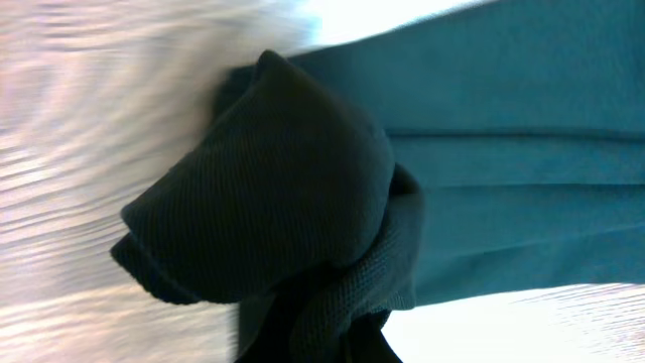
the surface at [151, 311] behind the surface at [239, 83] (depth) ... 4.3 cm
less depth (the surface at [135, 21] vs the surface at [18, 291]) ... the surface at [135, 21]
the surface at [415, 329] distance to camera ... 20.9 cm
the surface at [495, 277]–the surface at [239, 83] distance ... 18.2 cm
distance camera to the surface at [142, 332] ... 19.9 cm
